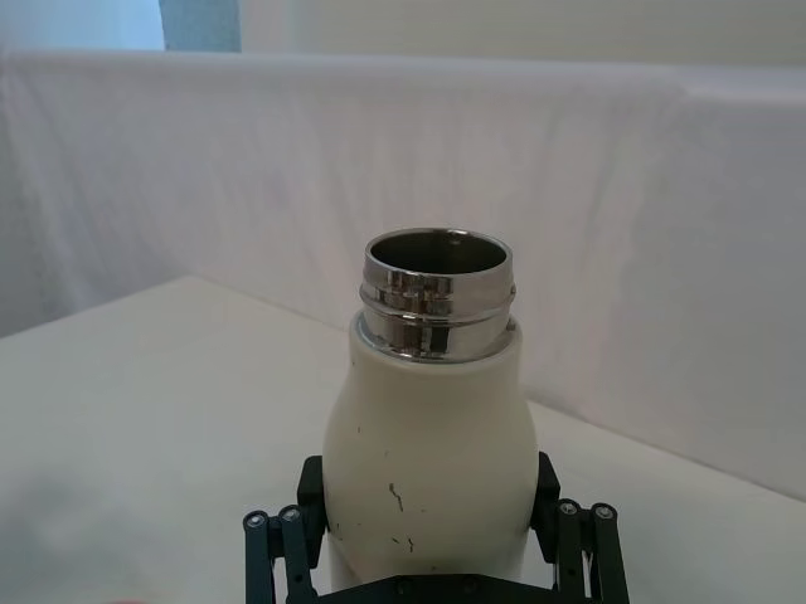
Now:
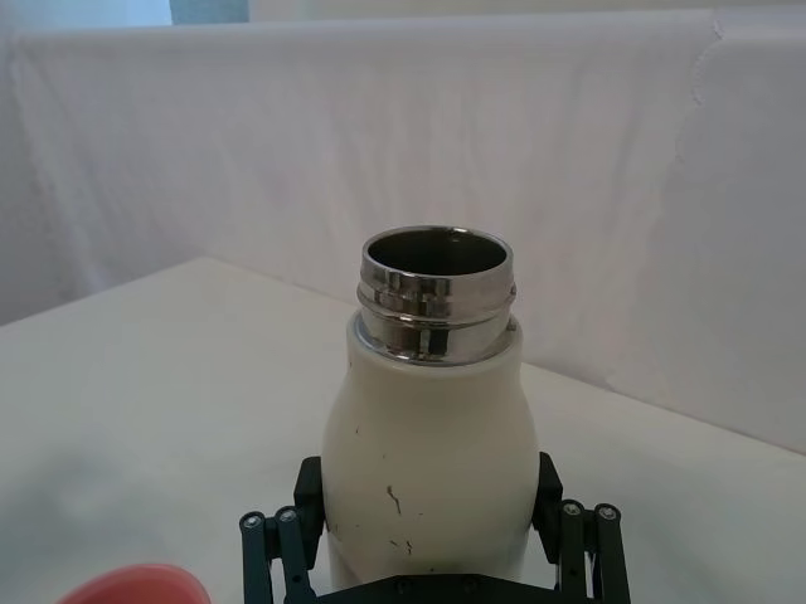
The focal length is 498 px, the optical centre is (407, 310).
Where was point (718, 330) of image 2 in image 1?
[688, 362]
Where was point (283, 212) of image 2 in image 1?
[272, 235]
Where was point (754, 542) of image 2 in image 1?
[720, 569]
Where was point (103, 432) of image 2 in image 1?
[88, 455]
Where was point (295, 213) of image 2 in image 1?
[283, 237]
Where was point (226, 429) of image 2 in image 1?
[211, 454]
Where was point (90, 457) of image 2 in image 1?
[74, 481]
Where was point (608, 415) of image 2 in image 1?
[585, 442]
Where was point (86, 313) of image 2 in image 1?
[71, 332]
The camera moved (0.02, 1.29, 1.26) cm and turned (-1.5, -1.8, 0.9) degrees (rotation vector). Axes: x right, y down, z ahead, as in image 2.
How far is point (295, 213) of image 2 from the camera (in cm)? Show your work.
Same point in image 1: (283, 237)
Lens distortion: small
With the camera's turn undone = (283, 237) rotated by (1.5, 1.8, -0.9) degrees = (298, 226)
Parallax in y = 226 - 213 = 13 px
Pixels from centre = 226 - 310 = -84 px
Depth = (focal length * move down - pixels from centre * move ahead) / parallax = (498 * 1.29 - (-84) * 1.26) / 13 = (642.42 - (-105.84)) / 13 = 748.26 / 13 = 57.6 cm
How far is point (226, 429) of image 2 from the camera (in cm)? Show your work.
Same point in image 1: (211, 454)
Lens distortion: small
With the camera's turn undone = (211, 454) rotated by (1.5, 1.8, -0.9) degrees = (232, 441)
Parallax in y = 441 - 429 = 12 px
Pixels from centre = 441 - 310 = 131 px
Depth = (focal length * move down - pixels from centre * move ahead) / parallax = (498 * 1.29 - 131 * 1.26) / 12 = (642.42 - 165.06) / 12 = 477.36 / 12 = 39.8 cm
